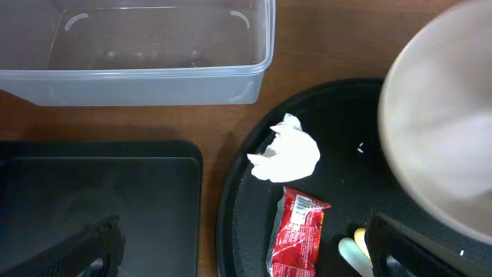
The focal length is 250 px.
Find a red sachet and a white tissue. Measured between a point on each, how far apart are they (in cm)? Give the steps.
Red sachet: at (296, 233), depth ≈ 26.2 cm
White tissue: at (286, 164), depth ≈ 25.6 cm
Gap in the image plane ≈ 7.4 cm
Depth gap = 26.2 − 25.6 = 0.6 cm
Distance = √(gap in the image plane² + depth gap²) = √(7.4² + 0.6²) = 7.4 cm
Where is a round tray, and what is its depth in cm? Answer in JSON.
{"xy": [352, 181], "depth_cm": 29.2}
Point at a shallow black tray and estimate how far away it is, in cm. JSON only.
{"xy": [74, 183], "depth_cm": 29.4}
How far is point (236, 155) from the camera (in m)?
0.283
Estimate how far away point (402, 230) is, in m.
0.076
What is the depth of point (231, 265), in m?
0.260
